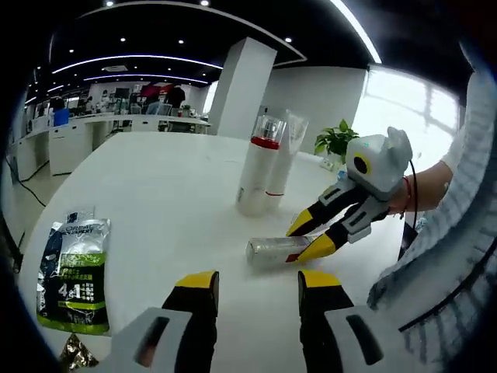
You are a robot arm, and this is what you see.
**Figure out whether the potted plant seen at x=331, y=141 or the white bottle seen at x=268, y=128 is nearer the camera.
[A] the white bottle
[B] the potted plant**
A

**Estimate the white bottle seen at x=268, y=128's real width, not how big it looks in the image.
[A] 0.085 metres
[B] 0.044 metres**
B

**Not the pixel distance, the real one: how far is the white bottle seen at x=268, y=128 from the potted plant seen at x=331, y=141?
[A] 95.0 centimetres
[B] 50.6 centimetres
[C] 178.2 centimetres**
A

